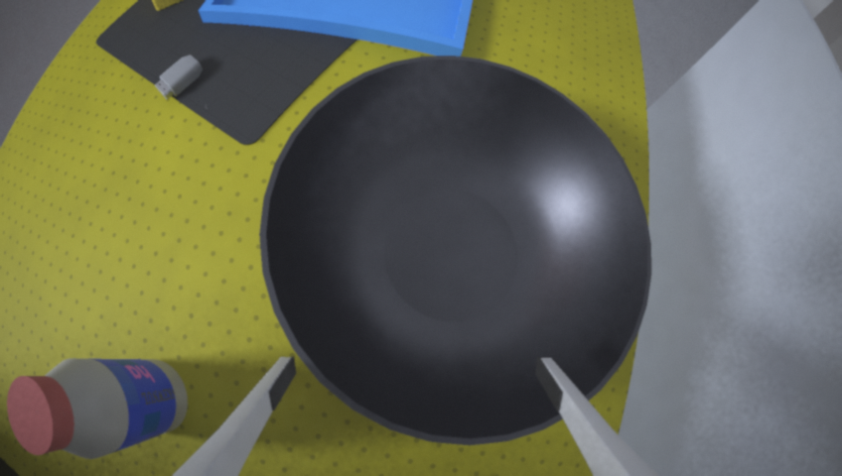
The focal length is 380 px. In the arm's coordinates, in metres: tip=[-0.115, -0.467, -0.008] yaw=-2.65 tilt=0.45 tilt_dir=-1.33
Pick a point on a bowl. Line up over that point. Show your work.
Bowl: at (454, 248)
Where the gripper would land: (405, 364)
Offset right in the picture ≈ 0.029 m
Offset up in the picture ≈ 0.065 m
Picture right, in the arm's axes = (cos(yaw), sin(yaw)) = (cos(-2.65), sin(-2.65)) = (-0.882, -0.472)
Picture up, in the arm's axes = (-sin(yaw), cos(yaw)) = (0.472, -0.882)
Move = offset right × picture right + offset up × picture up = 0.029 × (-0.882, -0.472) + 0.065 × (0.472, -0.882) = (0.005, -0.071) m
New position = tip + move = (-0.115, -0.467) + (0.005, -0.071) = (-0.110, -0.538) m
Length of the move = √(0.005² + (-0.071)²) = 0.071 m
Lined up before moving (within 0.02 m)? 0.071 ≥ 0.02, so no
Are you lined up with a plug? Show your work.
Plug: at (179, 76)
Where the gripper would land: (405, 364)
Offset right in the picture ≈ -0.166 m
Offset up in the picture ≈ 0.180 m
Picture right, in the arm's axes = (cos(yaw), sin(yaw)) = (cos(-2.65), sin(-2.65)) = (-0.882, -0.472)
Picture up, in the arm's axes = (-sin(yaw), cos(yaw)) = (0.472, -0.882)
Move = offset right × picture right + offset up × picture up = -0.166 × (-0.882, -0.472) + 0.180 × (0.472, -0.882) = (0.231, -0.080) m
New position = tip + move = (-0.115, -0.467) + (0.231, -0.080) = (0.116, -0.547) m
Length of the move = √(0.231² + (-0.080)²) = 0.244 m
Lined up (within 0.02 m)? 0.244 ≥ 0.02, so no
